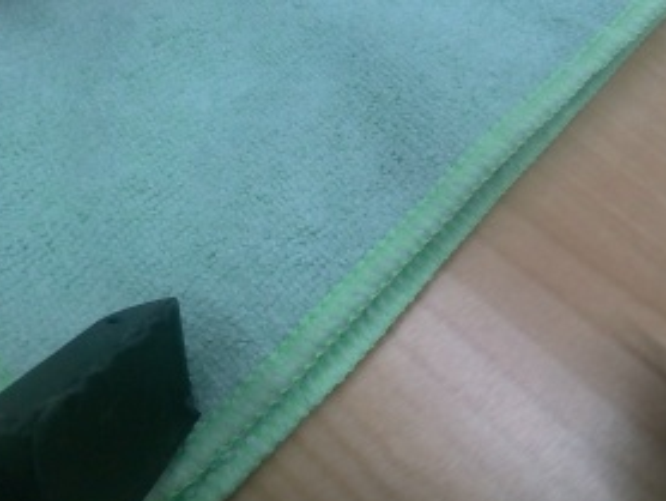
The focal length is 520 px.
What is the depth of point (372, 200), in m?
0.112
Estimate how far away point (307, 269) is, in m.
0.105
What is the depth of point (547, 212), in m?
0.115
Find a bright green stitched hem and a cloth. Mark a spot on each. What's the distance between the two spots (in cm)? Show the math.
Bright green stitched hem: at (238, 435), depth: about 9.3 cm
Cloth: at (240, 157), depth: about 11.6 cm
Gap in the image plane: about 5.6 cm
Depth gap = 11.6 - 9.3 = 2.3 cm
Distance = sqrt(gap in the image plane^2 + depth gap^2) = sqrt(5.6^2 + 2.3^2) = 6.1 cm
